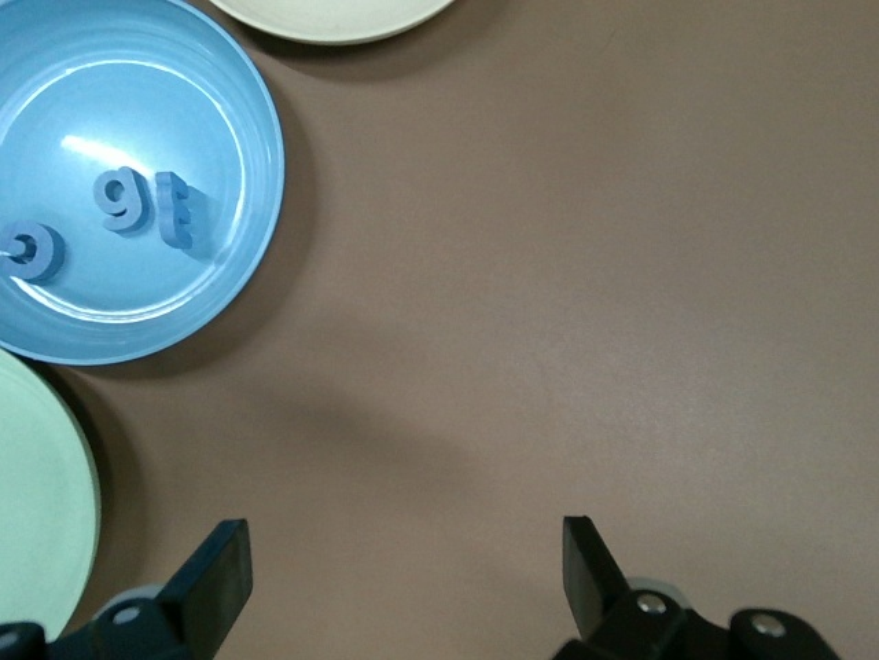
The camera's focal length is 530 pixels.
**Question:** How far does the TCP still need to travel forward to reach the level of the green plate @ (50, 491) (centimetres)?
**Answer:** around 11.4 cm

**Question:** Could you tell me the side and height adjustment to line the gripper up with the blue plate @ (139, 85) (centimetres)?
**Answer:** left by 15.6 cm, up by 18.0 cm

**Question:** Which side would I find the green plate @ (50, 491) on relative to my fingers, left or right?
**Answer:** left

**Question:** How much further along its pointing direction must the tool tip go to reach the level of the blue plate @ (139, 85) (centimetres)?
**Answer:** around 15.1 cm

